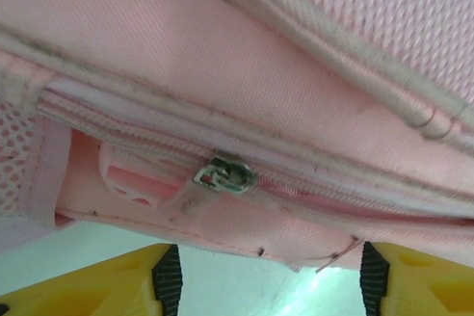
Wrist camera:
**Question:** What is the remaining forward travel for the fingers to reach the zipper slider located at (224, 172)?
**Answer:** 11 millimetres

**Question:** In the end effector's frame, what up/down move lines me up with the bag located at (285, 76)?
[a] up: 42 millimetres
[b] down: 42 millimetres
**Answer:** [a]

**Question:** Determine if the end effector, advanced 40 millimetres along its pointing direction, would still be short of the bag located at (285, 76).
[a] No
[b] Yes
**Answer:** [a]

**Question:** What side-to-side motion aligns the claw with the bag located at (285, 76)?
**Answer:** Right: 3 millimetres

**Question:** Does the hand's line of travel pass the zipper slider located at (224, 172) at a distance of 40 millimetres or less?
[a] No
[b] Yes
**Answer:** [b]

